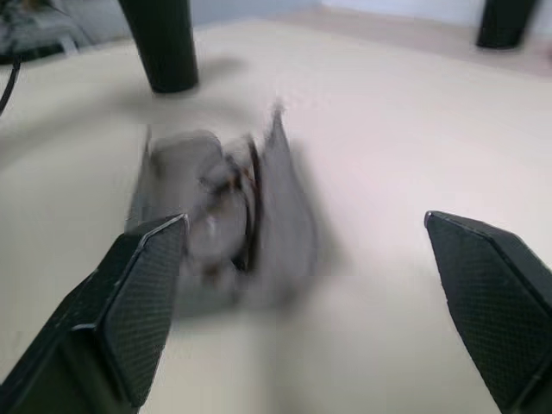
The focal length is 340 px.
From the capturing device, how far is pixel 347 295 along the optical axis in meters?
0.168

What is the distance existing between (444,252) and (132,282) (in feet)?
0.253

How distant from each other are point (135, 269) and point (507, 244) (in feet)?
0.247

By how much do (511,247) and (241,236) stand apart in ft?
0.481

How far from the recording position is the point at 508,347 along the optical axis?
0.214 feet

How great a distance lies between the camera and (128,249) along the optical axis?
0.229 feet

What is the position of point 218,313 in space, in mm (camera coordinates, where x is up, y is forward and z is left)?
(-52, 166, 26)

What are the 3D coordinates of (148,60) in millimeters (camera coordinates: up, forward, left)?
(169, 392, 144)

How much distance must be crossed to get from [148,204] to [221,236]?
0.202ft

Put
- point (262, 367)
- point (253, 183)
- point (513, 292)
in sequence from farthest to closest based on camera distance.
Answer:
point (253, 183) > point (262, 367) > point (513, 292)

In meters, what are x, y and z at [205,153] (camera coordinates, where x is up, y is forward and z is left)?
(0.042, 0.267, 0.052)

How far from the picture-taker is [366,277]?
0.173 m

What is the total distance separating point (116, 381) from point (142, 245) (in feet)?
0.085

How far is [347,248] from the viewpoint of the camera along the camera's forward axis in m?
0.190

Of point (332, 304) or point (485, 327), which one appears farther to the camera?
point (332, 304)

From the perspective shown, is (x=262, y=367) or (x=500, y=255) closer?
(x=500, y=255)

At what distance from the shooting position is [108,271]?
64 mm

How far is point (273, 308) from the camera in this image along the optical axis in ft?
0.548

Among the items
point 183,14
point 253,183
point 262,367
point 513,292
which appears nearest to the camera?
point 513,292

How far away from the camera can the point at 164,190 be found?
24.1 cm

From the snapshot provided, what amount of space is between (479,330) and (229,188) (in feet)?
0.580

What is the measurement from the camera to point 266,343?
0.501 ft

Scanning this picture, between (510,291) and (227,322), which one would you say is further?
(227,322)
